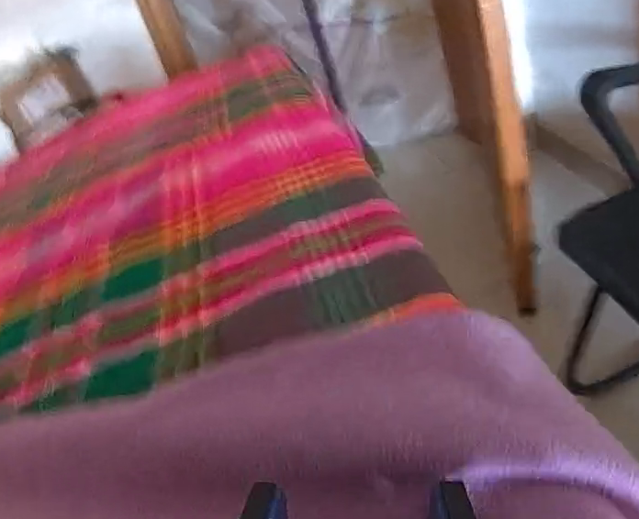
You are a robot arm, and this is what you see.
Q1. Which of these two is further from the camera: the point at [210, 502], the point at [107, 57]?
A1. point at [107, 57]

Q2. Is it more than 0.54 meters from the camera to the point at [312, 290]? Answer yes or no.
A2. no

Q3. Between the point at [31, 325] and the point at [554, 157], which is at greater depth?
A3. point at [554, 157]

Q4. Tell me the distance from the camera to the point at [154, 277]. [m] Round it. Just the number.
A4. 0.27

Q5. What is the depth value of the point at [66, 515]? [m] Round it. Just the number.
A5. 0.15

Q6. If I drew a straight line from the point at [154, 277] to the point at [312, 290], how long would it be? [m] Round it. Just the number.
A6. 0.09

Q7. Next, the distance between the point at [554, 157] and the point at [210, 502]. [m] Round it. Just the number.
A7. 1.69

